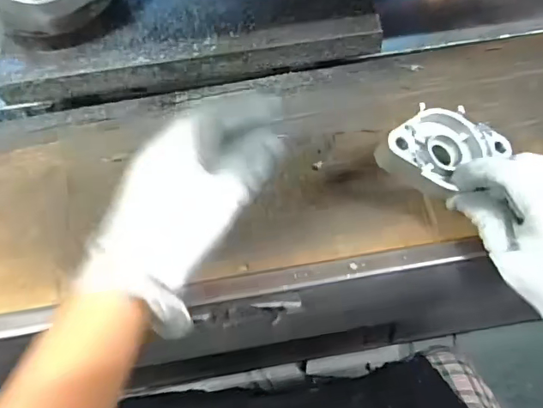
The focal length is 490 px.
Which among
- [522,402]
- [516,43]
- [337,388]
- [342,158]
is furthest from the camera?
[522,402]

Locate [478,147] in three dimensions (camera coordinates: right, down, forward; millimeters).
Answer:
(154, -42, 348)

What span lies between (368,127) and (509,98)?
12.6cm

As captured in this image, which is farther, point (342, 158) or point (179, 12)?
point (179, 12)

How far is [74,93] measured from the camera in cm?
46.4

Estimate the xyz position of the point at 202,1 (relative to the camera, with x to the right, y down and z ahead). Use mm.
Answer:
(-65, -197, 472)

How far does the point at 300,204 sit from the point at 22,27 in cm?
30.3

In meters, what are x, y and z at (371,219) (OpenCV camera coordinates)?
(0.079, 0.011, 0.379)

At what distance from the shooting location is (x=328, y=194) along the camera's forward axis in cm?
39.6

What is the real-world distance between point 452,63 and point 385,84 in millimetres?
76

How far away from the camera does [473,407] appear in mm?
607

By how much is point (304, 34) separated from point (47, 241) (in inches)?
10.76

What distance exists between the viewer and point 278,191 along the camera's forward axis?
0.41m

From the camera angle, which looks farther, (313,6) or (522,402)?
(522,402)

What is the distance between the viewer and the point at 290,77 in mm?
457

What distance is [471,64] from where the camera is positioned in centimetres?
43.5

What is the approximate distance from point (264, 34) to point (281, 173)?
0.432ft

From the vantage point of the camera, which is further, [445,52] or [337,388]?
[337,388]

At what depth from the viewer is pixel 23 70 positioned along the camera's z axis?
0.45 m

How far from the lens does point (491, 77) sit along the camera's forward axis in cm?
41.5

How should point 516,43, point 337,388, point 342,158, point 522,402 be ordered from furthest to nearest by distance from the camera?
point 522,402, point 337,388, point 516,43, point 342,158

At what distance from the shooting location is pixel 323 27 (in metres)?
0.43

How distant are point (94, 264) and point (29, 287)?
14.0 cm
